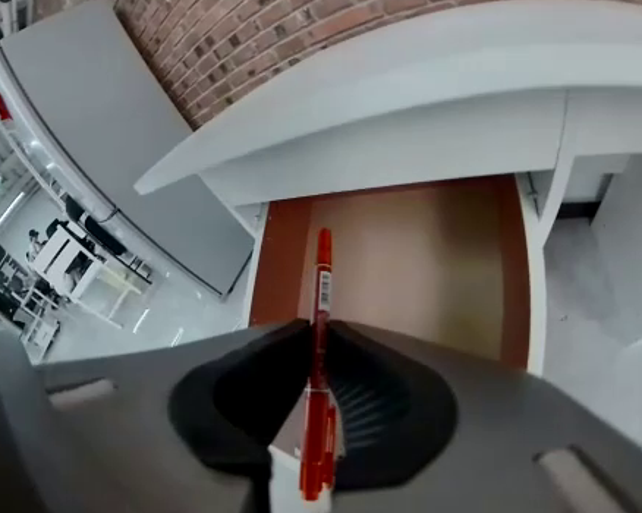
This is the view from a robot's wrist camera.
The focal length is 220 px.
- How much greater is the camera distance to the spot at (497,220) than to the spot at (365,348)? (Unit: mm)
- 137 mm.
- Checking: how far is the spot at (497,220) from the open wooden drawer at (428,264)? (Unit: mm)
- 103 mm.
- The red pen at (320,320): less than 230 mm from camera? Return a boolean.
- True
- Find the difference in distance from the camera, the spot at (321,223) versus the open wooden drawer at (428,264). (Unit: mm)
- 88 mm.
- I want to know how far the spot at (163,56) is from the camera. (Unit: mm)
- 590 mm.
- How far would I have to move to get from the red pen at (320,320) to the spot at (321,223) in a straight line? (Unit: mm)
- 249 mm.
